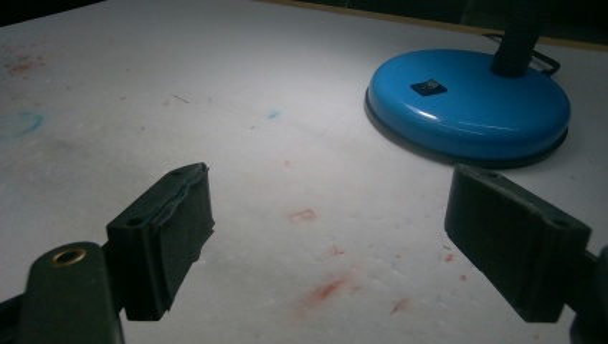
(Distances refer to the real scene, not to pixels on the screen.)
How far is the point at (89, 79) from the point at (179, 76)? Around 88 mm
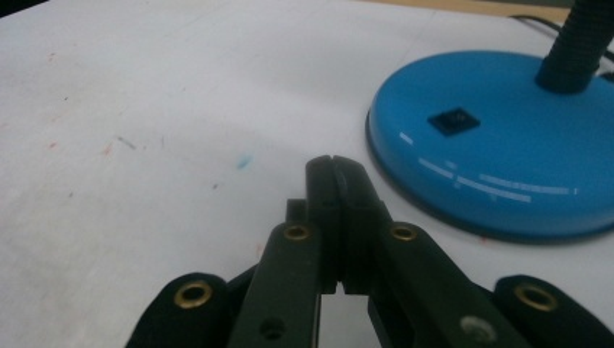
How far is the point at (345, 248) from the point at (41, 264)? Around 156 mm
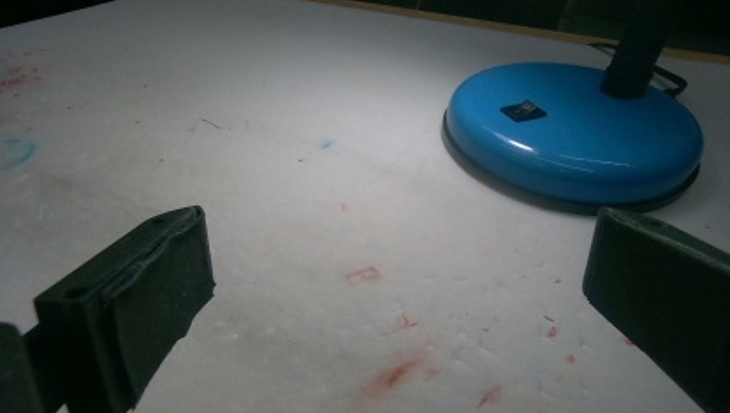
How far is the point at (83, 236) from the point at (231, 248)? Around 74 mm
